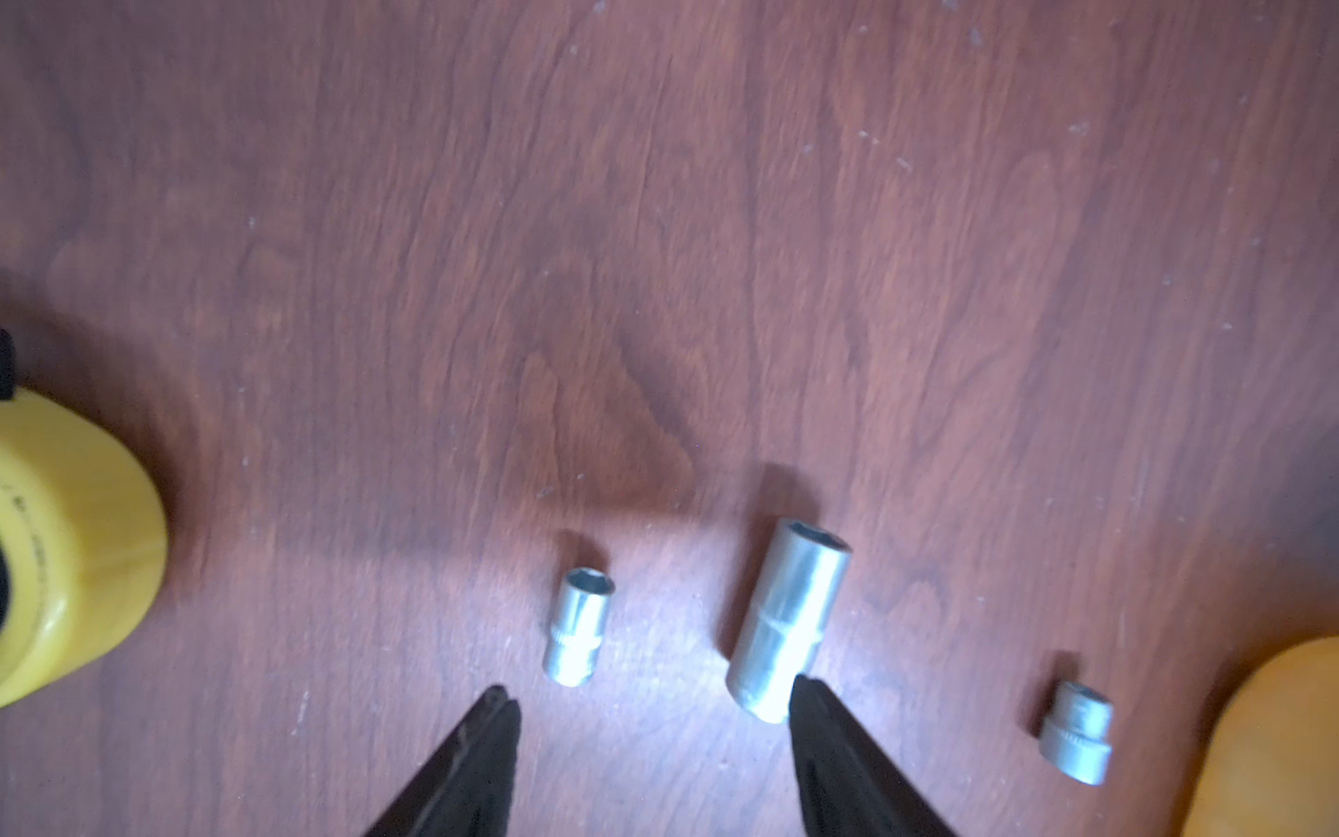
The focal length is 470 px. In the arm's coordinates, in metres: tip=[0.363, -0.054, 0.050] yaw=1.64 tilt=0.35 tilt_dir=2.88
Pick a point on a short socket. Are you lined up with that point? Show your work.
Short socket: at (579, 617)
Spot straight below the gripper: (645, 603)
Error right in the image ~ -0.017 m
Error up in the image ~ 0.004 m
Image right, in the arm's axes = (cos(yaw), sin(yaw)) = (cos(1.64), sin(1.64)) = (-0.069, 0.998)
Image up, in the arm's axes = (-sin(yaw), cos(yaw)) = (-0.998, -0.069)
Move = error right * image right + error up * image up = -0.017 * (-0.069, 0.998) + 0.004 * (-0.998, -0.069) = (-0.003, -0.017) m
Goal = tip + move = (0.363, -0.054) + (-0.003, -0.017) = (0.360, -0.071) m
Distance to move = sqrt((-0.003)**2 + (-0.017)**2) = 0.017 m
Lined up (within 0.02 m)? 0.017 < 0.02, so yes
